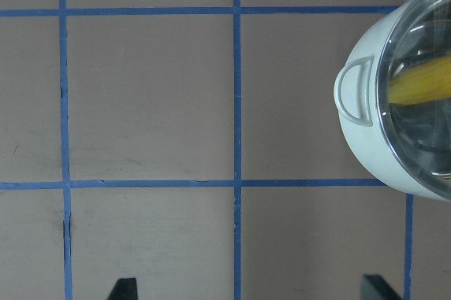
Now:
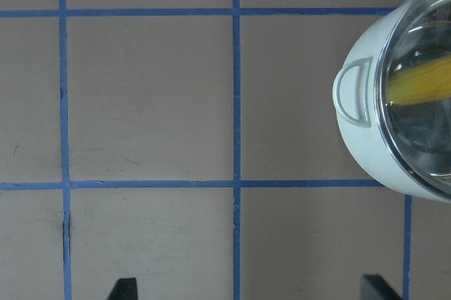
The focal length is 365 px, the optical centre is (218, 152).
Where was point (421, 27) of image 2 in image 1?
[422, 26]
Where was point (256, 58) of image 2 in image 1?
[257, 57]
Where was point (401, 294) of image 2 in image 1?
[402, 295]
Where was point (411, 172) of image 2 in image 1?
[413, 171]
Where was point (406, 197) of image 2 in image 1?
[408, 196]
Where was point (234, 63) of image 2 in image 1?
[235, 62]
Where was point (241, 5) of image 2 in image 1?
[242, 4]
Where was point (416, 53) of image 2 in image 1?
[418, 53]
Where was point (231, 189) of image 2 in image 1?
[232, 188]
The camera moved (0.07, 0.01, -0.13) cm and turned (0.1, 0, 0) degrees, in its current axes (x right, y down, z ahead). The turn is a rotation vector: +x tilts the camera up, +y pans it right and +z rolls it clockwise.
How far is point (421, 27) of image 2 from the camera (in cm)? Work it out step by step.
In image 1: (422, 26)
Lens distortion: small
With the camera's turn undone = (422, 26) rotated by (-0.1, 0, 0) degrees = (422, 27)
Disparity in x = 422 − 421 = 1 px, too small to triangulate
Estimated depth ≈ 42.1 cm
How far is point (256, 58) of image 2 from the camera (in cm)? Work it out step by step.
In image 1: (257, 57)
Lens distortion: small
With the camera's turn undone = (257, 57) rotated by (-0.1, 0, 0) degrees = (257, 58)
Disparity in x = 257 − 256 = 1 px, too small to triangulate
Estimated depth ≈ 50.1 cm
